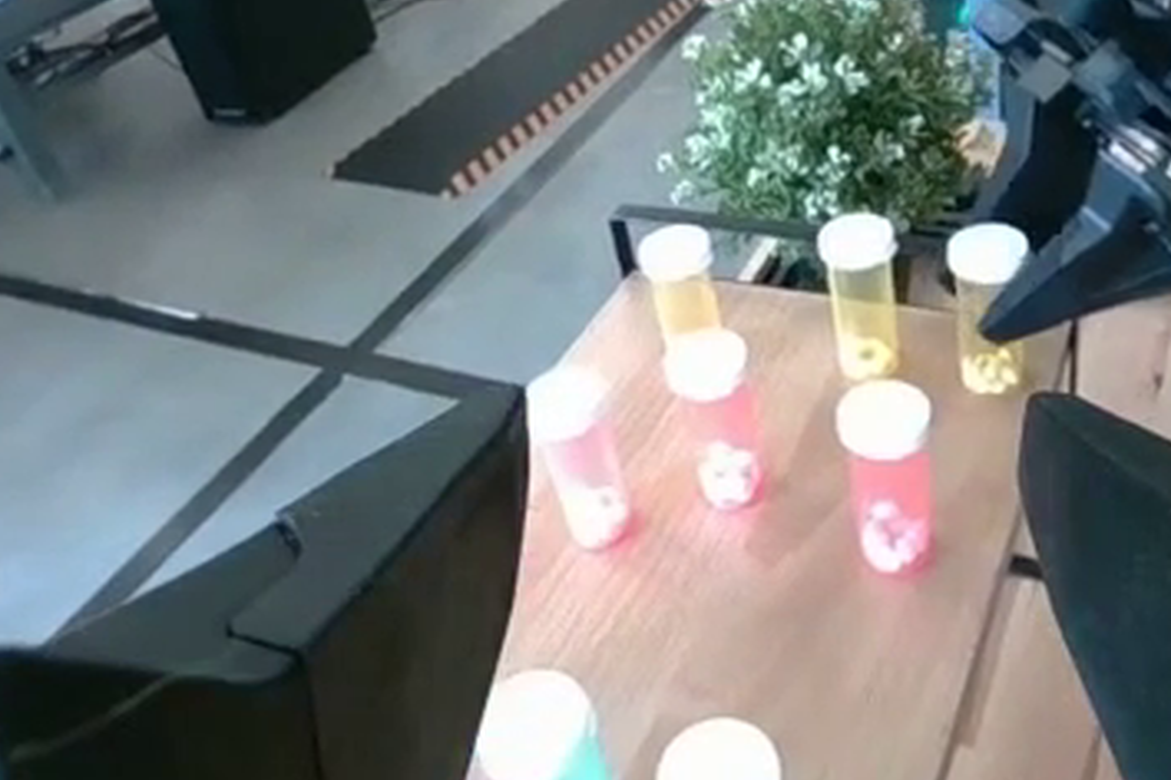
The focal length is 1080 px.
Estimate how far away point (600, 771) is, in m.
0.257
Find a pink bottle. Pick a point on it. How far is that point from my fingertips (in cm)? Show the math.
Where the fingertips would meet: pixel (797, 444), depth: about 11.0 cm
Pink bottle: pixel (709, 358), depth: about 35.0 cm
Forward = object depth - fingertip depth = 35.0 - 11.0 = 24.0 cm
Right of the fingertips: about -0.6 cm
Down from the fingertips: about 1.4 cm
Distance = sqrt(forward^2 + right^2 + down^2) = sqrt(24.0^2 + (-0.6)^2 + 1.4^2) = 24.0 cm
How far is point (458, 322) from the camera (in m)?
2.221
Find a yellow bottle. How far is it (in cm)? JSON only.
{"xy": [858, 242], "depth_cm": 39.6}
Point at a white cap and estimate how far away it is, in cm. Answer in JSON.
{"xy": [716, 775], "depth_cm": 23.0}
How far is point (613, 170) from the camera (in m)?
2.624
